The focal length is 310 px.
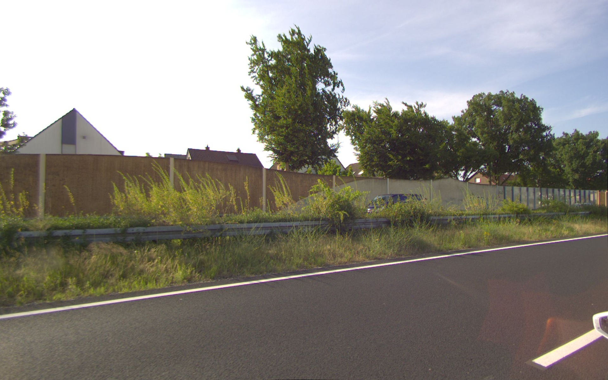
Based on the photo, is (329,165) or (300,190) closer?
(300,190)

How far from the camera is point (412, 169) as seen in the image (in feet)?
114

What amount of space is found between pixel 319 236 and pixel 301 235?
65.8 inches

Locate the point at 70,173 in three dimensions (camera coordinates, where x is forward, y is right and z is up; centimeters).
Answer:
(1618, -1223, 94)

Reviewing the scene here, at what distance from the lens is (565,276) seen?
5870 millimetres

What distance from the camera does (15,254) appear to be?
18.5 feet

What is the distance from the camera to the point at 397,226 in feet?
33.5

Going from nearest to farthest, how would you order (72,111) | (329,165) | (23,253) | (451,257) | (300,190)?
(23,253)
(451,257)
(300,190)
(72,111)
(329,165)

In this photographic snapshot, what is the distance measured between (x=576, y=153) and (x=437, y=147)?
4749 cm

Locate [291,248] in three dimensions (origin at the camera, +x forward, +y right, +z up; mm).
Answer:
(7417, -361, -1273)

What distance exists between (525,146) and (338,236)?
44621 mm

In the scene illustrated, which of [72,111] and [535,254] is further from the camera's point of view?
[72,111]

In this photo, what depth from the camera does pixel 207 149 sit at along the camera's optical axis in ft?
144

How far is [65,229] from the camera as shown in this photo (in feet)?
20.4

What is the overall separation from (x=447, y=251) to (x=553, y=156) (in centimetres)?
7314

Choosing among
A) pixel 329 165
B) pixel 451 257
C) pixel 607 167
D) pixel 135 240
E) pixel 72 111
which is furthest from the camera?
pixel 607 167

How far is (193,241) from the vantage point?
24.5ft

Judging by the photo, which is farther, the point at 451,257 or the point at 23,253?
the point at 451,257

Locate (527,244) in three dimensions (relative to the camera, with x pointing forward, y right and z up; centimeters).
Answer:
(958, 680, -153)

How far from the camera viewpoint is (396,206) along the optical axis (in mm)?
11153

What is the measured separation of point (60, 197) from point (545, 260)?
20.1m

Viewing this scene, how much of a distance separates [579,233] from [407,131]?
23438mm

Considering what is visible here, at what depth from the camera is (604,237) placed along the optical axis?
459 inches
